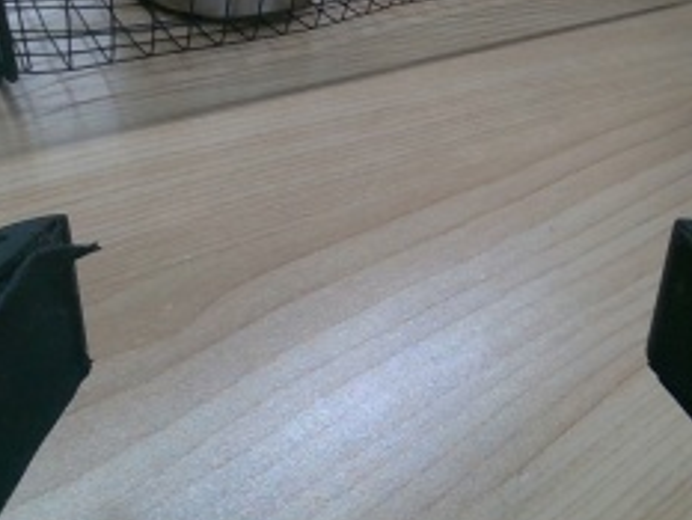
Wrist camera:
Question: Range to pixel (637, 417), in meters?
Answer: 0.168 meters

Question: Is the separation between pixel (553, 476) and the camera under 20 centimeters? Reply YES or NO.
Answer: YES

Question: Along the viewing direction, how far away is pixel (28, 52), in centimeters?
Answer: 21.1 centimeters

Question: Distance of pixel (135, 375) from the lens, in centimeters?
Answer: 14.7 centimeters

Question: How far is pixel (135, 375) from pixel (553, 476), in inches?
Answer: 3.9 inches

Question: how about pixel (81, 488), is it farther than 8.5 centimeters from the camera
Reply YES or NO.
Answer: YES

